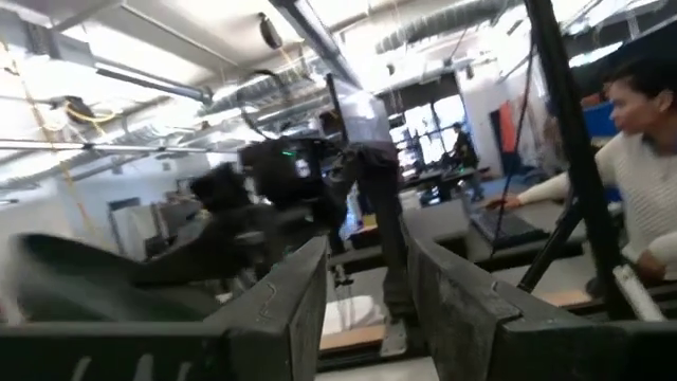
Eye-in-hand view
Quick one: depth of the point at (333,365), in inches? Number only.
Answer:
28.2
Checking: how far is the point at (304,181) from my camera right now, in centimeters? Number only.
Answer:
44.3
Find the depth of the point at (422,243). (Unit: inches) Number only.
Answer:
3.8
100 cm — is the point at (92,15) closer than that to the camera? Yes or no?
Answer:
No
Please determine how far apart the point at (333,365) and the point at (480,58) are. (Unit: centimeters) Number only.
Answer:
545.1
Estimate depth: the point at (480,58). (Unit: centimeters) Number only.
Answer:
513.1
